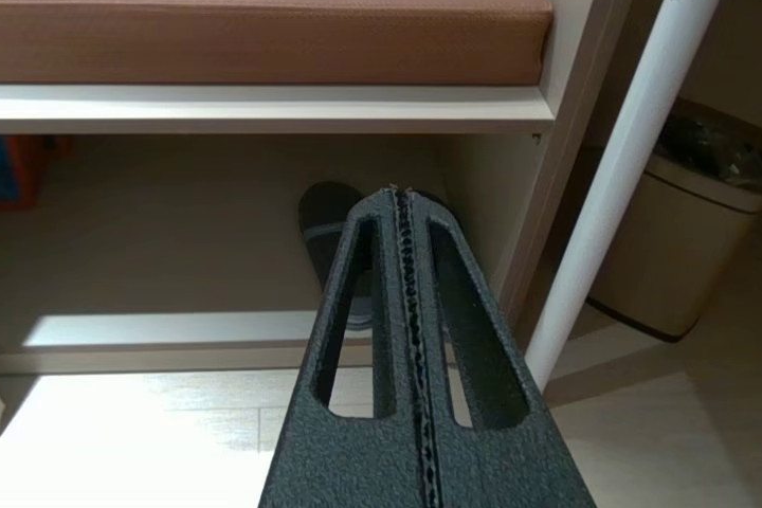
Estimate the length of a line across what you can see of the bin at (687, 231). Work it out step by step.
Physical span ~ 32.6 cm
Edges: (643, 330), (738, 119)
Apparent span = sqrt((738 - 643)**2 + (330 - 119)**2) = 231 px
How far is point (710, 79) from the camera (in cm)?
127.8
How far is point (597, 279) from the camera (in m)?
1.014
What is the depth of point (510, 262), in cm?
82.4
